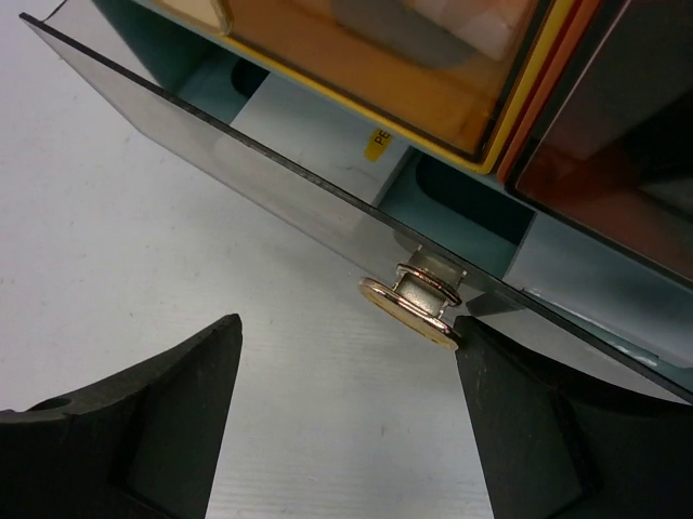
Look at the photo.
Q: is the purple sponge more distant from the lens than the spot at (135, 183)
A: I can't tell, because I don't see any purple sponge.
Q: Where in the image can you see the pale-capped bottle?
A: This image doesn't seem to have a pale-capped bottle in it.
